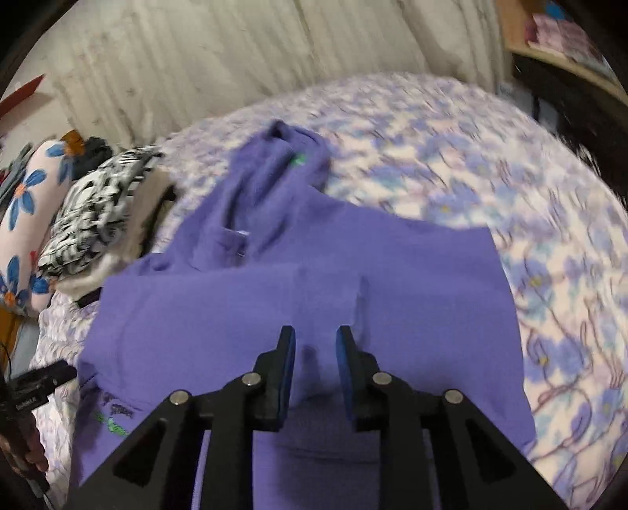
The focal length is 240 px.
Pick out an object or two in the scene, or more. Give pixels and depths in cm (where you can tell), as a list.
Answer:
- pale curtain [235, 59]
- black-and-white garment [94, 212]
- purple hoodie [294, 297]: 18.8 cm

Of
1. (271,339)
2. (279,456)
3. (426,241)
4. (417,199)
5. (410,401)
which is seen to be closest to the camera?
(410,401)

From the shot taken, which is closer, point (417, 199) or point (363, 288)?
point (363, 288)

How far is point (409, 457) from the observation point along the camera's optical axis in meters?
0.04

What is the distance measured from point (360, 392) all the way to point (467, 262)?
0.16m

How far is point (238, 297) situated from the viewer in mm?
201

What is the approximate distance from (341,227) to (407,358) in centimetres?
14.2

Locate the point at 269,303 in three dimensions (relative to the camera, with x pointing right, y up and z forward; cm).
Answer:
(-3.7, -2.7, 19.0)

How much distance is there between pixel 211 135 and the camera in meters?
0.66

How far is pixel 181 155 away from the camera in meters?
0.62

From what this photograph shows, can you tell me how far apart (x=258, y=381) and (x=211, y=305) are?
0.483 feet

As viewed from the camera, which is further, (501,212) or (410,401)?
(501,212)

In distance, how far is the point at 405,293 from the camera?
0.577ft

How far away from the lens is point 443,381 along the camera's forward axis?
0.13m

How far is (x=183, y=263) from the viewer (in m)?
0.28

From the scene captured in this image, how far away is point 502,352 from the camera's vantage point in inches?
4.88

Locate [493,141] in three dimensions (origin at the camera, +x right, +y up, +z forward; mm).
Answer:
(325, 235, 301)
